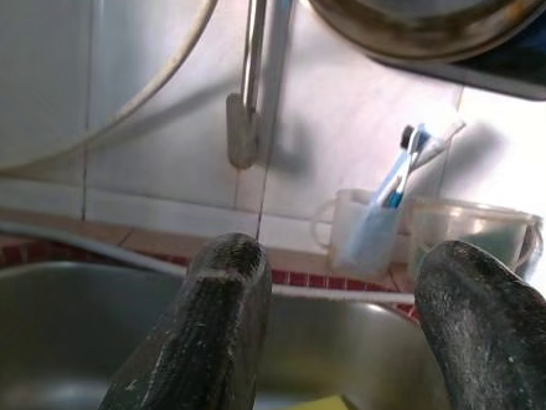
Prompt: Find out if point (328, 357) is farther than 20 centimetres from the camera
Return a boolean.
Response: True

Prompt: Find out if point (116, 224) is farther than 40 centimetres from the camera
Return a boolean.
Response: True

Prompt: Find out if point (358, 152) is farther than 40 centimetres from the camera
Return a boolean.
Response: True

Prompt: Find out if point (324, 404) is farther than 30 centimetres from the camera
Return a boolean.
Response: True

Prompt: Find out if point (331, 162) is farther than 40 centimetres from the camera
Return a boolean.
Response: True

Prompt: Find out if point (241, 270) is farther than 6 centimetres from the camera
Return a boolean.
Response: True

